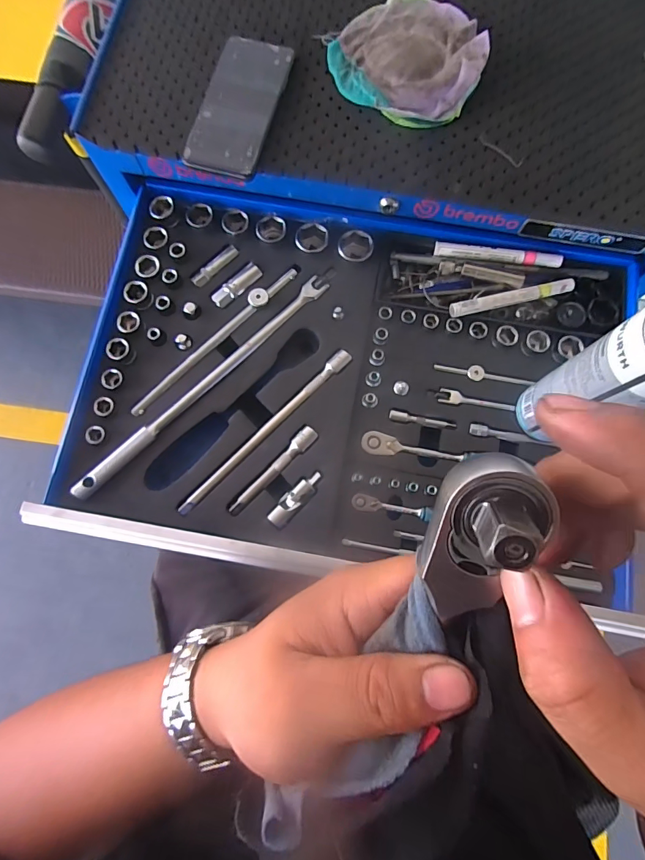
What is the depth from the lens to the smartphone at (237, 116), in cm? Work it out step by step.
Opposite edges: (262, 41), (214, 173)
Actual span parallel to the image plane ≈ 14.4 cm
Span in the image = √((262 - 214)² + (173 - 41)²) = 140 px
Focal length ≈ 410 px
Distance = focal length · actual span / span in the image = 410 · 14.4 / 140 = 42.2 cm
